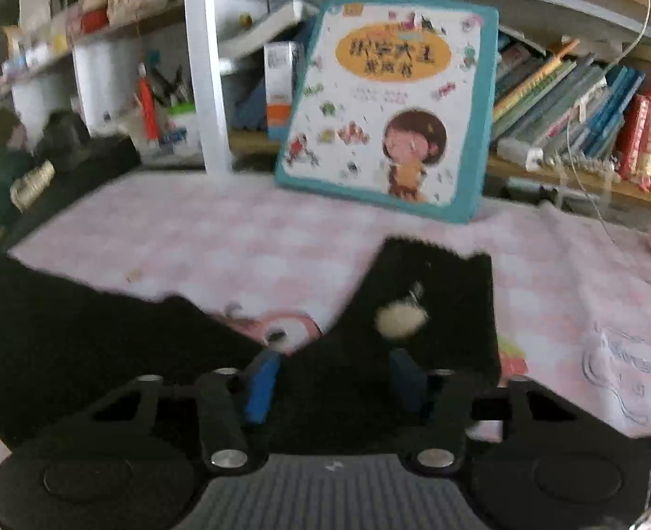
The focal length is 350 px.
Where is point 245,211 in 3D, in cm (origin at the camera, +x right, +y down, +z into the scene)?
(-8.8, -5.9, 37.7)

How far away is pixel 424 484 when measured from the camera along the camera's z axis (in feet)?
0.16

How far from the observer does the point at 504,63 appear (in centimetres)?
38.2

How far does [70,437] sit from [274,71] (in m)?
0.47

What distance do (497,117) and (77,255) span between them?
0.55 m

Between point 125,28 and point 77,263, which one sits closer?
point 77,263

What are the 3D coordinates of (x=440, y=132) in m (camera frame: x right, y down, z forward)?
(0.122, -0.141, 0.342)

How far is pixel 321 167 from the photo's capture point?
1.297ft

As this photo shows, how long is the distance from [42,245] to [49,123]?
0.29m

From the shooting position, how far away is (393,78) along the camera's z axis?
1.174 ft

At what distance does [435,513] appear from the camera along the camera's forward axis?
0.134 ft

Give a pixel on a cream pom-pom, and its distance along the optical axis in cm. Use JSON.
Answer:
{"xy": [400, 320], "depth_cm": 20.5}

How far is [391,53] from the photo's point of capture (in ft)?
1.17

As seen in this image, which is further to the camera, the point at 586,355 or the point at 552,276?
the point at 552,276

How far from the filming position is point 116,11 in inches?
15.35

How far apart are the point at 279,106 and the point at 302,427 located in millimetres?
420

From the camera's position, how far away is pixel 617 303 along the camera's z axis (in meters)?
0.22

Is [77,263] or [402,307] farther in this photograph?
[77,263]
